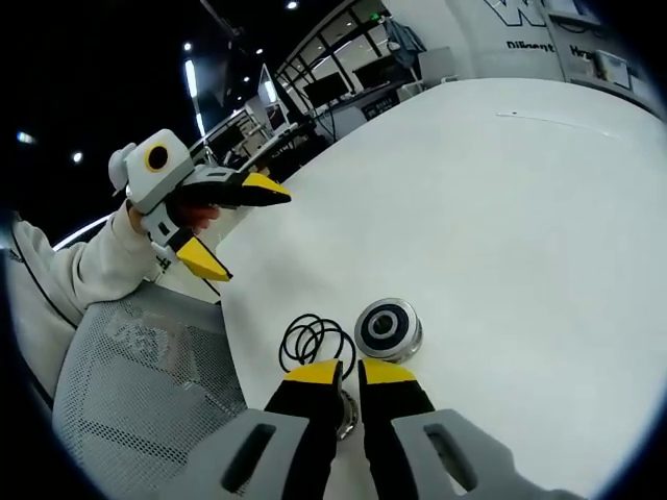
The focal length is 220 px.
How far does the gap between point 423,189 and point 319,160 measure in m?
0.387

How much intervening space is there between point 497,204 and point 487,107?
36.1cm

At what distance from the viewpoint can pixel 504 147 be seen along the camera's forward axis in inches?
8.15

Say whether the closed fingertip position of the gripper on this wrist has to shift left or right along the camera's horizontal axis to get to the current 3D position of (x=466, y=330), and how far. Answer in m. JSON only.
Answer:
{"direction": "right", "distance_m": 0.072}

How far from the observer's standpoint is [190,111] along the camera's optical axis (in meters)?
2.690

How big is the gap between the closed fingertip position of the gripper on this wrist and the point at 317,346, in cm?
4.5

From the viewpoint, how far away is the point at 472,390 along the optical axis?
0.089 m

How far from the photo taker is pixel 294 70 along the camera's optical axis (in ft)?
10.557

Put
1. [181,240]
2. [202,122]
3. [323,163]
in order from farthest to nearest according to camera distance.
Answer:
[202,122] → [323,163] → [181,240]

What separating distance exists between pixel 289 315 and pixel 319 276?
0.163 feet

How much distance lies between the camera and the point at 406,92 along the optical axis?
1.579 m

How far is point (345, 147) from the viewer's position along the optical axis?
0.517 m

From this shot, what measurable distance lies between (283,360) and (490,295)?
16.8 centimetres

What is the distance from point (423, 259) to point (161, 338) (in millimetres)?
307

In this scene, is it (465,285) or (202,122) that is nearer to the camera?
(465,285)

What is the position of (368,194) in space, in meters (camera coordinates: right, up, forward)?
(0.035, 0.082, 0.285)

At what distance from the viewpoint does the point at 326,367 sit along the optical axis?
9.8 cm

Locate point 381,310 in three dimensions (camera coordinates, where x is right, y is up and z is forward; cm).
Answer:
(2.6, -3.5, 13.7)

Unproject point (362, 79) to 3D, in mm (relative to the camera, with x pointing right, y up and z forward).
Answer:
(282, 2474, 2357)

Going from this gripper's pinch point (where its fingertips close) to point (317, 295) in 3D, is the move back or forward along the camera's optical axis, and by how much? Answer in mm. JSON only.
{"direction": "forward", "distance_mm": 79}

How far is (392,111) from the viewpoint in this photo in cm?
60.5

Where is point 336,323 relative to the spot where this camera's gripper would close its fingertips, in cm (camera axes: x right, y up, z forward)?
(-0.9, 0.8, 4.4)

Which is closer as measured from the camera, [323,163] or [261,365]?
[261,365]

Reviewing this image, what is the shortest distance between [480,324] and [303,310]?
0.491 ft

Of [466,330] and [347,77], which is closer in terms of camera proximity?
[466,330]

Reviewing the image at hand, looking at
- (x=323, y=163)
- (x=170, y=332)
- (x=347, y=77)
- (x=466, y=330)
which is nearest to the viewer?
(x=466, y=330)

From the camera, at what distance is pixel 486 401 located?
0.261 feet
